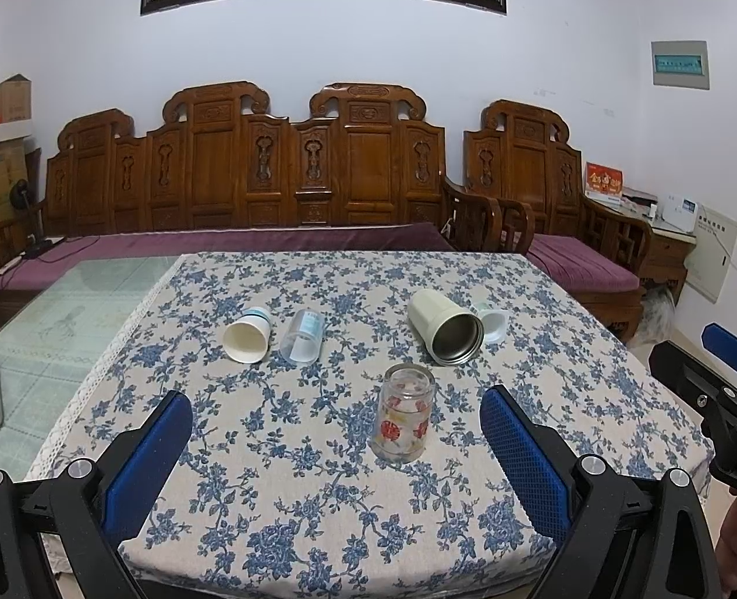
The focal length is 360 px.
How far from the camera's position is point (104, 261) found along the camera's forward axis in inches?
33.48

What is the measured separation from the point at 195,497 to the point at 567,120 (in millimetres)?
2094

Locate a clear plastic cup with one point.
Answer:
(304,336)

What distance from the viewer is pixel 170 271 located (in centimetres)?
79.3

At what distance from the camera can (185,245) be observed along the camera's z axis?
1277 millimetres

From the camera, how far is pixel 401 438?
360 mm

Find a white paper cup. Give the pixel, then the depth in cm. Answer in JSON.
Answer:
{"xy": [248, 339], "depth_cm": 51.0}

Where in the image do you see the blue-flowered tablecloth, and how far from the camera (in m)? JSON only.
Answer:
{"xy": [327, 506], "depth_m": 0.322}

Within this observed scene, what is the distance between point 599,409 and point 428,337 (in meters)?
0.301

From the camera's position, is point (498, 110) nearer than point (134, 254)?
No

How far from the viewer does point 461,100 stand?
1.480 meters

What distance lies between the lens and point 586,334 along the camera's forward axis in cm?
63.9

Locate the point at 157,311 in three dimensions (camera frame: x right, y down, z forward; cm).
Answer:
(-41.8, 2.7, 62.5)

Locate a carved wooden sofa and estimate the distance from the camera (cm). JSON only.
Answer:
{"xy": [280, 185], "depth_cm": 148.9}

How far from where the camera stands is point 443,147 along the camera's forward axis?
5.002ft

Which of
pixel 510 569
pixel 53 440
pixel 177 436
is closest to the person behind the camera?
pixel 177 436

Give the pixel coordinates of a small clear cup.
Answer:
(493, 321)

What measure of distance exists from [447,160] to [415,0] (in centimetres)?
82.9

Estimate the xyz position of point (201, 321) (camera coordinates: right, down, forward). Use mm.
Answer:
(-305, 41, 604)

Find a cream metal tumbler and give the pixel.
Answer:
[446,325]

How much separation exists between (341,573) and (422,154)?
1582 mm

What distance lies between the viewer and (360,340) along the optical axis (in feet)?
1.967
